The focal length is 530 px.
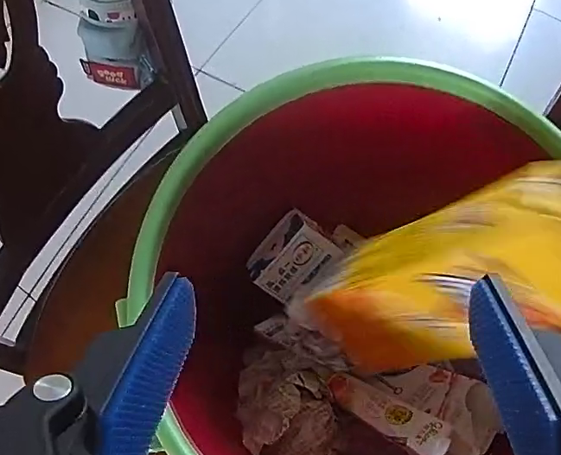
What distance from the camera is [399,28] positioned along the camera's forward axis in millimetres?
1127

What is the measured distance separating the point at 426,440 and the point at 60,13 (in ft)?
4.309

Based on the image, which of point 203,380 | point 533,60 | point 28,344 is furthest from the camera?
point 533,60

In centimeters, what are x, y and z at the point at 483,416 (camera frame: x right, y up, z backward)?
(11.1, -11.0, -27.2)

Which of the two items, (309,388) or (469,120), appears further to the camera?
(309,388)

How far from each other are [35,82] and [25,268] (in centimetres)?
17.3

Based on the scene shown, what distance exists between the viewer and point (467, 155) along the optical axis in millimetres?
278

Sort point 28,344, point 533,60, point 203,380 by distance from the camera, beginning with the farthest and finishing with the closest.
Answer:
point 533,60, point 28,344, point 203,380

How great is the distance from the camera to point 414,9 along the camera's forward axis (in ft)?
3.775

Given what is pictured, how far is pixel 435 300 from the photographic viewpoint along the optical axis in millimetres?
204

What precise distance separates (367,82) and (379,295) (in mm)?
112

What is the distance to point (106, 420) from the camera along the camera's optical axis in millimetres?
78

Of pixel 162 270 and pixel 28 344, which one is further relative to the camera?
pixel 28 344

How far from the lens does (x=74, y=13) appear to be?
1193 millimetres

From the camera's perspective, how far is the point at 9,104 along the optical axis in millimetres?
360

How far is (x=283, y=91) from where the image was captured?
25.9 cm

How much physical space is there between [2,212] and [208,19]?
90.0 centimetres

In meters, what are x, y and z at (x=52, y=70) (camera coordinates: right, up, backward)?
(-0.182, 0.117, -0.378)

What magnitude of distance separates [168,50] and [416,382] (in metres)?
0.354

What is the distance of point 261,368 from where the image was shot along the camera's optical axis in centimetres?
32.0

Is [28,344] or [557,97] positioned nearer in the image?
[28,344]

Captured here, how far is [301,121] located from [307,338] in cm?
12.4

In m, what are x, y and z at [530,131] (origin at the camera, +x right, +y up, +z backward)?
(0.128, 0.047, -0.249)
